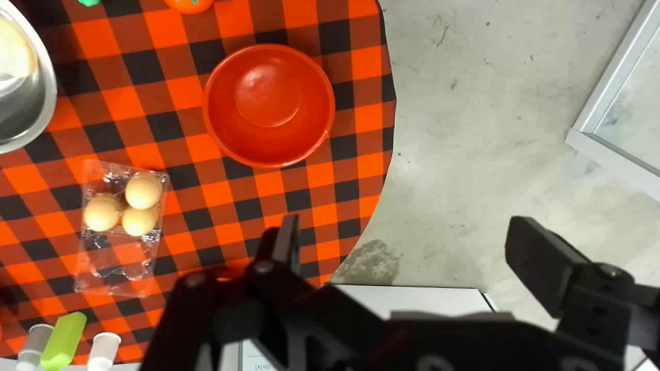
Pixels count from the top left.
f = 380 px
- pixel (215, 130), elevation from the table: 0.048 m
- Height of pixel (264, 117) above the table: 0.000 m
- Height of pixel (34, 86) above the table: 0.037 m
